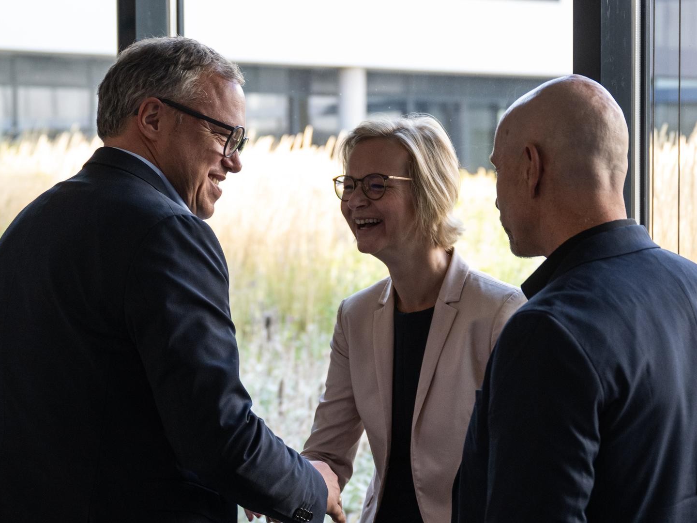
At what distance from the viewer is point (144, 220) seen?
1585mm

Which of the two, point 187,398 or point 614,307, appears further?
point 187,398

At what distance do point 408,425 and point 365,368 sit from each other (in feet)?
0.66

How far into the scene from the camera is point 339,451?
7.52 ft

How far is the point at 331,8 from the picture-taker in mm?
3178

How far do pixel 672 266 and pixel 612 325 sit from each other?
203 millimetres

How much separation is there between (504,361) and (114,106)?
1.14 m

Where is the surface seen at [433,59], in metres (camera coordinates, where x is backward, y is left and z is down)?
(-2.91, -0.30, -0.72)

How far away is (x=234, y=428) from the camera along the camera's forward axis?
1.56 metres

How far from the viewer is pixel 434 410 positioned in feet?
6.75

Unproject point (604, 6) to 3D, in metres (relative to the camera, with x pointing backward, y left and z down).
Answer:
(-2.12, -0.67, -0.66)

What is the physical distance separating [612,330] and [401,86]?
6.59 feet

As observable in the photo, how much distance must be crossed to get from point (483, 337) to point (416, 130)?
644mm

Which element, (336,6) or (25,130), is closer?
(336,6)

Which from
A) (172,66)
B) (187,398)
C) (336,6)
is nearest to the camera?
(187,398)

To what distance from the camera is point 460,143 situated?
268 cm

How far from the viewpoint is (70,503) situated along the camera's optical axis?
5.21 ft

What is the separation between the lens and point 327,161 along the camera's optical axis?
3.21 m

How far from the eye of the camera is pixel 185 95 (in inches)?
72.7

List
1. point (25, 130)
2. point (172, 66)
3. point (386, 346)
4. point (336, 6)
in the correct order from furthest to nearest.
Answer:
point (25, 130), point (336, 6), point (386, 346), point (172, 66)

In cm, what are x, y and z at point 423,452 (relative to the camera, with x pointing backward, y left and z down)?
(-204, -19, 47)

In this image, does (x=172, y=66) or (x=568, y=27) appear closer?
(x=172, y=66)

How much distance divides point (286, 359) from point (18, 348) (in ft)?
5.86
